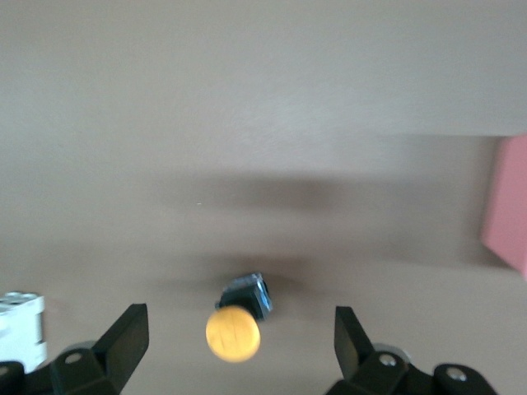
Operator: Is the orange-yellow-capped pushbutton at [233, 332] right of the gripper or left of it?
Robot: Left, that's it.
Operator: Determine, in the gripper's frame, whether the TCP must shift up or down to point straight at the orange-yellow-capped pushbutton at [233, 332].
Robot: Move the gripper down.
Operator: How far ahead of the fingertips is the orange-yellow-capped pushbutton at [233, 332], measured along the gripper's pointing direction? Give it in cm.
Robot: Close to 5.5 cm.
